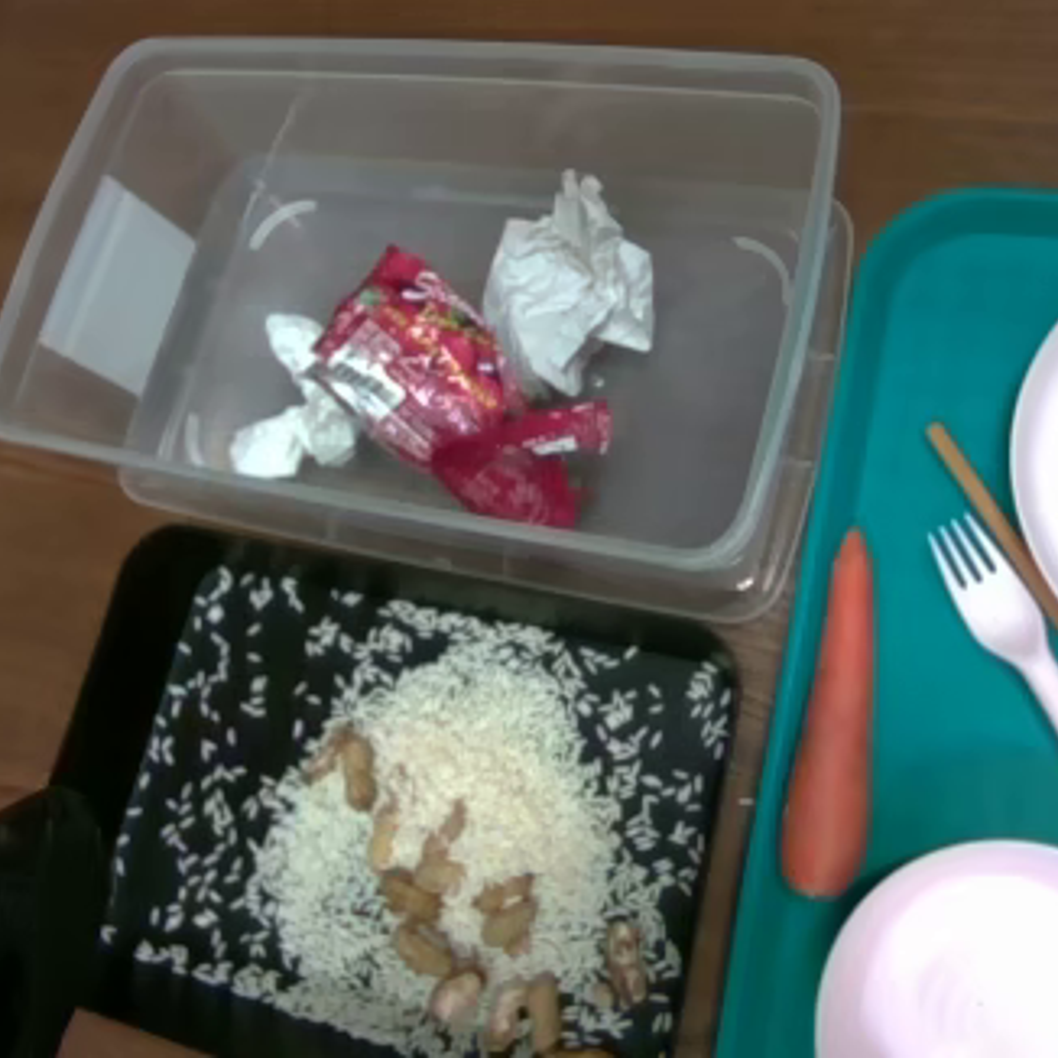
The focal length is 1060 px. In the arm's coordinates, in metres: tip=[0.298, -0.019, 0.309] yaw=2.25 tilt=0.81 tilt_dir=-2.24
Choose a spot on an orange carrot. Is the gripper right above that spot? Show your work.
Orange carrot: at (825, 816)
Spot straight below the gripper: (794, 844)
Error right in the image ≈ 0.011 m
Error up in the image ≈ 0.009 m
Image right, in the arm's axes = (cos(yaw), sin(yaw)) = (cos(2.25), sin(2.25)) = (-0.628, 0.778)
Image up, in the arm's axes = (-sin(yaw), cos(yaw)) = (-0.778, -0.628)
Move = error right * image right + error up * image up = 0.011 * (-0.628, 0.778) + 0.009 * (-0.778, -0.628) = (-0.014, 0.003) m
Goal = tip + move = (0.298, -0.019) + (-0.014, 0.003) = (0.284, -0.016) m
Distance to move = sqrt((-0.014)^2 + 0.003^2) = 0.014 m
Lined up (within 0.02 m)? 0.014 < 0.02, so yes
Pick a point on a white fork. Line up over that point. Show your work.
White fork: at (991, 602)
Spot straight below the gripper: (794, 844)
Error right in the image ≈ 0.073 m
Error up in the image ≈ 0.085 m
Image right, in the arm's axes = (cos(yaw), sin(yaw)) = (cos(2.25), sin(2.25)) = (-0.628, 0.778)
Image up, in the arm's axes = (-sin(yaw), cos(yaw)) = (-0.778, -0.628)
Move = error right * image right + error up * image up = 0.073 * (-0.628, 0.778) + 0.085 * (-0.778, -0.628) = (-0.112, 0.003) m
Goal = tip + move = (0.298, -0.019) + (-0.112, 0.003) = (0.186, -0.016) m
Distance to move = sqrt((-0.112)^2 + 0.003^2) = 0.112 m
Already lined up (within 0.02 m)? 0.112 >= 0.02, so no
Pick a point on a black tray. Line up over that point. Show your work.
Black tray: at (141, 994)
Spot straight below the gripper: (794, 844)
Error right in the image ≈ -0.267 m
Error up in the image ≈ -0.062 m
Image right, in the arm's axes = (cos(yaw), sin(yaw)) = (cos(2.25), sin(2.25)) = (-0.628, 0.778)
Image up, in the arm's axes = (-sin(yaw), cos(yaw)) = (-0.778, -0.628)
Move = error right * image right + error up * image up = -0.267 * (-0.628, 0.778) + (-0.062) * (-0.778, -0.628) = (0.216, -0.169) m
Goal = tip + move = (0.298, -0.019) + (0.216, -0.169) = (0.514, -0.188) m
Distance to move = sqrt(0.216^2 + (-0.169)^2) = 0.274 m
Already lined up (within 0.02 m)? 0.274 >= 0.02, so no
